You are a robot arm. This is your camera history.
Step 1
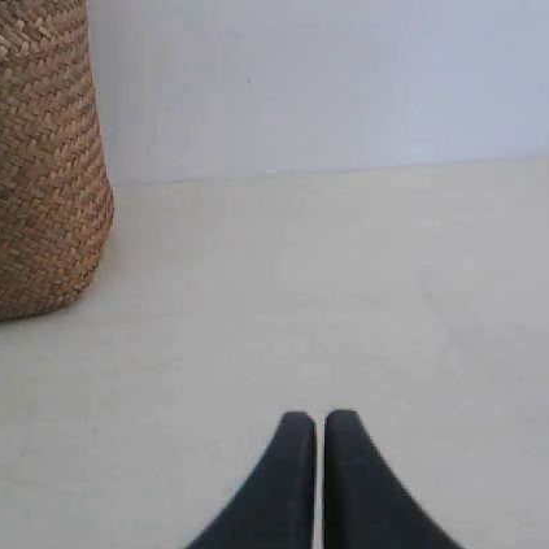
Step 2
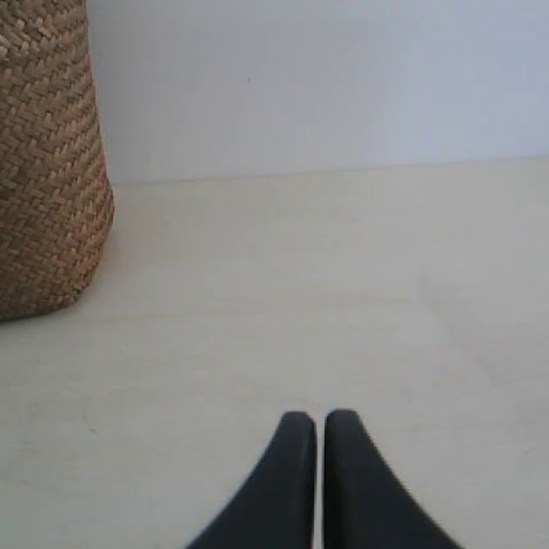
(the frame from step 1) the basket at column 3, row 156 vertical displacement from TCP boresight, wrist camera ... Up: 0.005 m
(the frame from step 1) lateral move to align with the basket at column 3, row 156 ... Left: 0.200 m
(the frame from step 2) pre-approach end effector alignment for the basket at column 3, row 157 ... Left: 0.200 m / up: 0.004 m
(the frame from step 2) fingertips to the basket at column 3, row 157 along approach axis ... 0.313 m
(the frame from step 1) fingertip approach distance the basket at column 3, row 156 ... 0.313 m
